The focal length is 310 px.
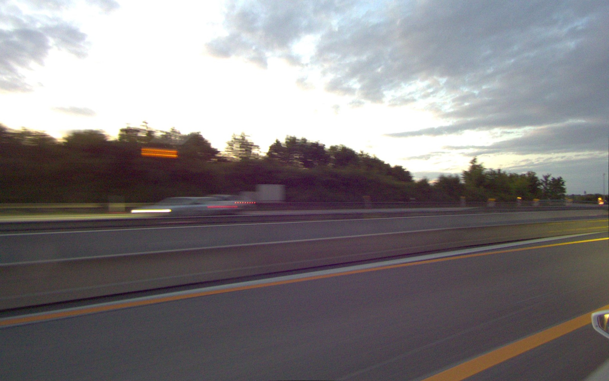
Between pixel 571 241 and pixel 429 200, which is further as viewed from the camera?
pixel 429 200

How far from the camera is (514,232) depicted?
10.5m

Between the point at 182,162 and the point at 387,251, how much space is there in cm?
2680

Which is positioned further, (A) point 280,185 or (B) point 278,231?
(A) point 280,185

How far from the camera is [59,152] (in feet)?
88.6

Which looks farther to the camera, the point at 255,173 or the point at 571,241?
the point at 255,173

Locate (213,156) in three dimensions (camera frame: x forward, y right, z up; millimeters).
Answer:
(49182, -14671, 5487)

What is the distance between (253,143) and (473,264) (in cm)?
4948

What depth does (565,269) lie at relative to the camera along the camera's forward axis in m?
6.34

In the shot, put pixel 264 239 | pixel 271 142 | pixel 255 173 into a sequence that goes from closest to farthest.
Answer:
pixel 264 239 < pixel 255 173 < pixel 271 142

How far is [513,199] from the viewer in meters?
61.2

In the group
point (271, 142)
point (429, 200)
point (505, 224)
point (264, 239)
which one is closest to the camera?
point (264, 239)

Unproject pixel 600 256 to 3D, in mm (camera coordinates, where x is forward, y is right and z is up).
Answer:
(7780, 7322, -1510)

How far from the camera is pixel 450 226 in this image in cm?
1001

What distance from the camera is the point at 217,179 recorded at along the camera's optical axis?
32.3 m

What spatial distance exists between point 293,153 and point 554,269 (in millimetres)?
52091

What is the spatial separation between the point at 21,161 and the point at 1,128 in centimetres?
309

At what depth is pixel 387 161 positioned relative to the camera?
79642mm

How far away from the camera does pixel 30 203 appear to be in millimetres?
21335

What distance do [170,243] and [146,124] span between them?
4774cm

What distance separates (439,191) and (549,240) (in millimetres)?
41904

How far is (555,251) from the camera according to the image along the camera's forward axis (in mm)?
8302

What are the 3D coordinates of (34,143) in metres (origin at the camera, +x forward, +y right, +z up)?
(28.10, -24.51, 4.21)
